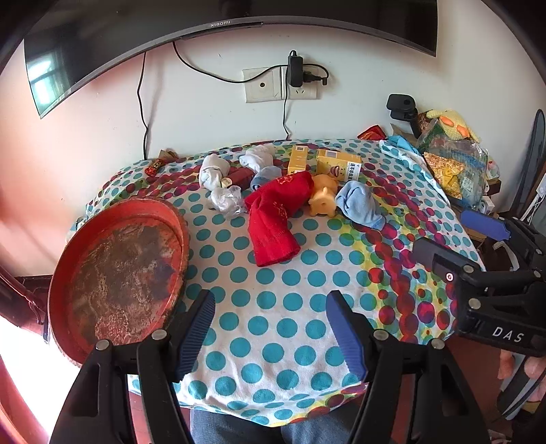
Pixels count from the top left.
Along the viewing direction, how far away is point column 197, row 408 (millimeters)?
174 millimeters
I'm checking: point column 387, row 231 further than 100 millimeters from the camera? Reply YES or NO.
YES
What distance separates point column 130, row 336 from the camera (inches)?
8.4 inches
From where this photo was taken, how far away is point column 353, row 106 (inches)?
16.8 inches
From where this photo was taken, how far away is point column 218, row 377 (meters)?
0.191 meters
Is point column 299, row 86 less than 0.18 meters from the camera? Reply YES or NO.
NO
